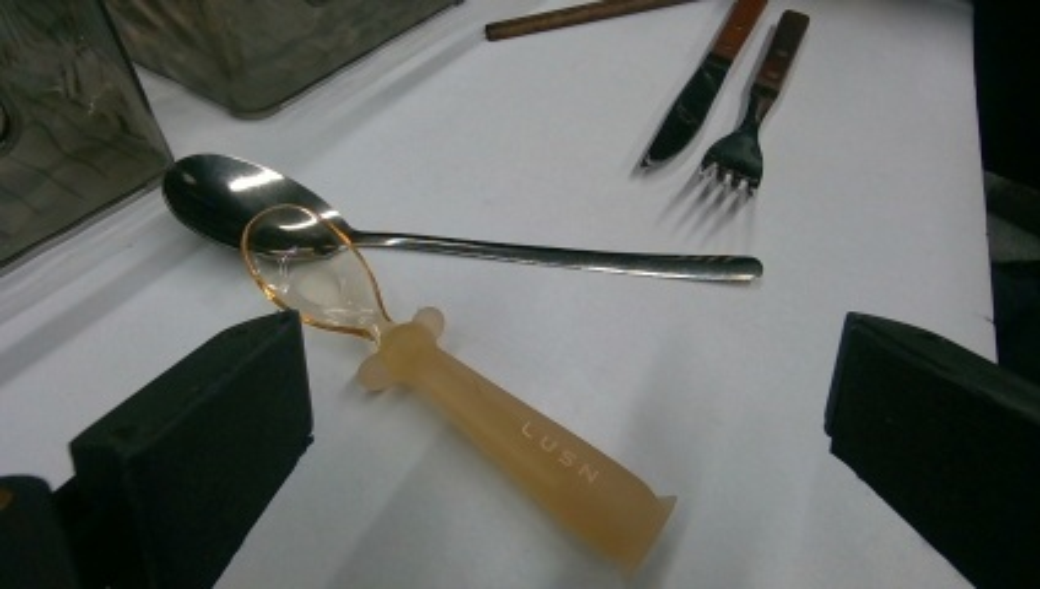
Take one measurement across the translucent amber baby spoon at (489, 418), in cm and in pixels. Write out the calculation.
Physical span ~ 13.0 cm
Opposite edges: (248, 224), (649, 548)
Span in pixels = sqrt((649 - 248)**2 + (548 - 224)**2) = 516 px
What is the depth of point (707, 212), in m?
0.200
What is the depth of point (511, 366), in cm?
14.9
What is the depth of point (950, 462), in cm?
6.5
